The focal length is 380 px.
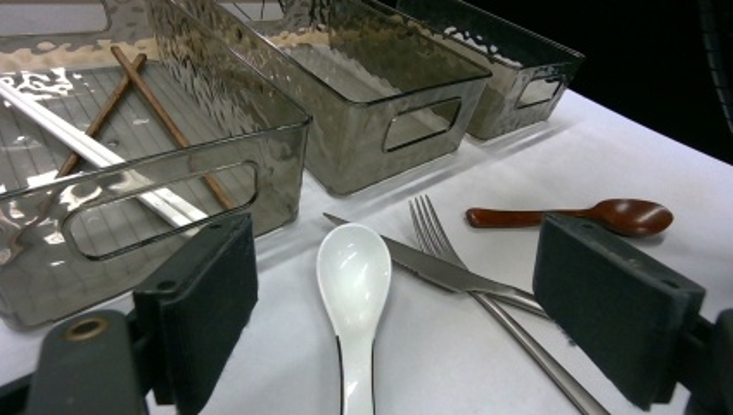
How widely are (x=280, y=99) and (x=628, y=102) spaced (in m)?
0.71

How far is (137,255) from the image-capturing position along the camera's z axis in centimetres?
17.6

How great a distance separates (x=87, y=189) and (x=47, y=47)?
0.27m

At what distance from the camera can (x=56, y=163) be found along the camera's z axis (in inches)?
9.51

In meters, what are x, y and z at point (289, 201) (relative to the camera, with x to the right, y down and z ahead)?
(-0.047, -0.004, 0.229)

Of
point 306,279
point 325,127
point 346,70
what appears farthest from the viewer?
point 346,70

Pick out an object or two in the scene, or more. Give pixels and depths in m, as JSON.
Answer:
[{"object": "white spoon", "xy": [355, 277], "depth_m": 0.215}]

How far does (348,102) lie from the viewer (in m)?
0.22

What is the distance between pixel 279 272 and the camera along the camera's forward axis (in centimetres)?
21.6

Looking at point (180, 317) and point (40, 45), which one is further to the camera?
point (40, 45)

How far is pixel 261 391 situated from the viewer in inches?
6.56

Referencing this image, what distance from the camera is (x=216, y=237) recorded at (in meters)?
0.08

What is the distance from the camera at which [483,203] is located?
302 mm

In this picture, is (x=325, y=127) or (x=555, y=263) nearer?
(x=555, y=263)

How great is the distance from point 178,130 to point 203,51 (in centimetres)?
6.2

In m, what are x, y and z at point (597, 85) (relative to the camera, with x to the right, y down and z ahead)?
(0.440, -0.233, 0.709)

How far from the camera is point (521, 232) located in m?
0.28

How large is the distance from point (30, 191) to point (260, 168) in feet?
0.30
